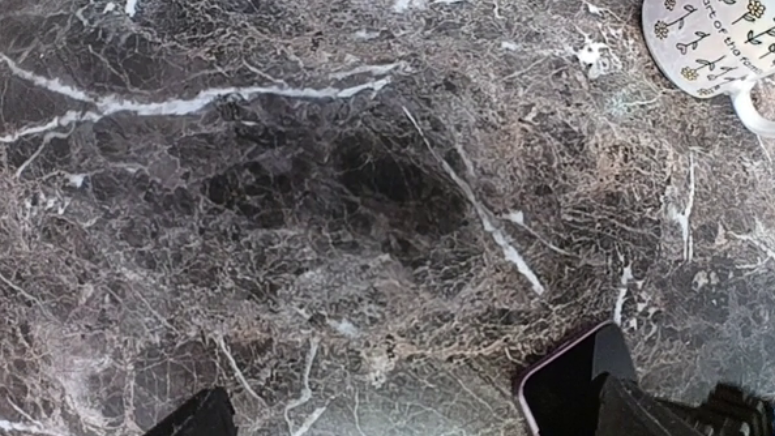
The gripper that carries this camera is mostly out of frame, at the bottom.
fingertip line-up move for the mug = Right: 173 mm / up: 94 mm.
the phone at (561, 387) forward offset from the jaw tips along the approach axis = 83 mm.
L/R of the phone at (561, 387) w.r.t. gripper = Right.
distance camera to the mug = 177 mm.
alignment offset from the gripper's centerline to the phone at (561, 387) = Right: 78 mm / down: 95 mm.
